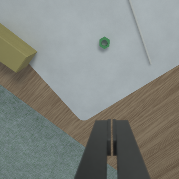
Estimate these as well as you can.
Q1. Distance from the block at <4, 45> to the nut at <104, 46>?
A1. 170 mm

Q2. Work out how far point <63, 172> is from point <86, 62>.
A2. 1375 mm

Q3. Looking at this photo, what's the depth of point <86, 62>?
A3. 341 mm

Q4. What's the depth of the nut at <104, 46> in this frame?
A4. 315 mm

Q5. Guess how far the block at <4, 45> is from the lens.
A5. 296 mm

Q6. what is distance between point <43, 107> and point <129, 13>
A6. 272 mm

Q7. For this image, determine the depth of point <43, 107>.
A7. 396 mm

Q8. Point <129, 13> is how far from the camera?
A8. 295 mm

